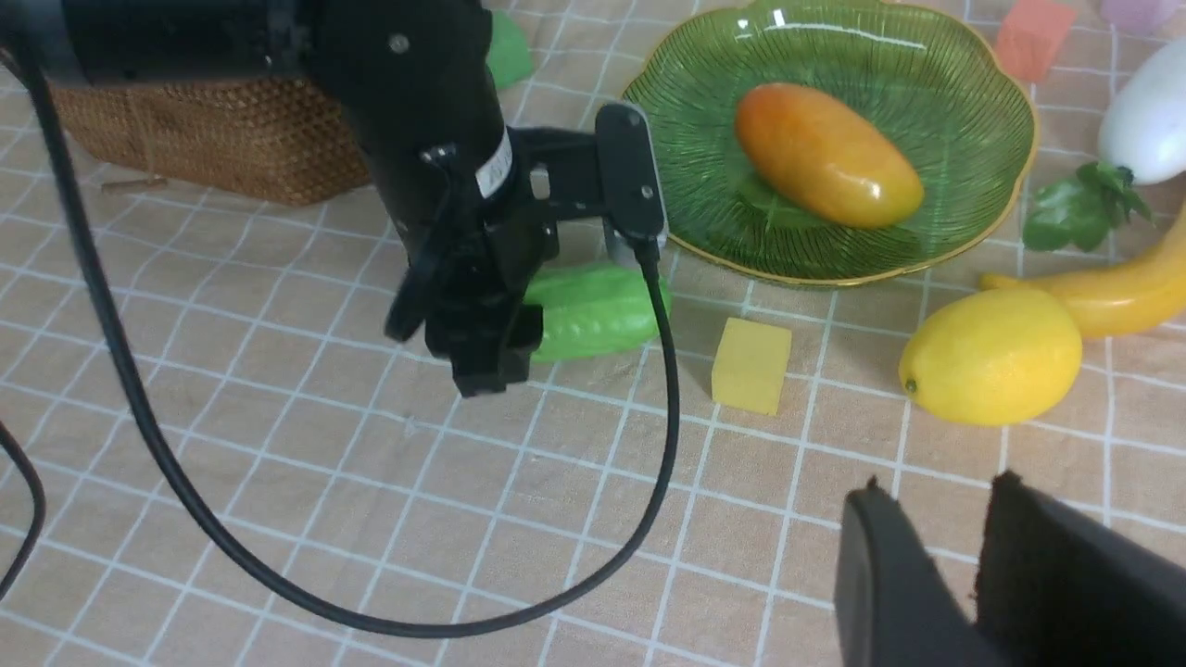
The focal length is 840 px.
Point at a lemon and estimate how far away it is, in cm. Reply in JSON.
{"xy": [994, 350], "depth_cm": 39.0}
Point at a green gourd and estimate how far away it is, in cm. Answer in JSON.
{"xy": [595, 297], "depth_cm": 43.8}
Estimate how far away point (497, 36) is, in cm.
60.5
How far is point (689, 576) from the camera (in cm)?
41.3
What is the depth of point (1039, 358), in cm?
39.0
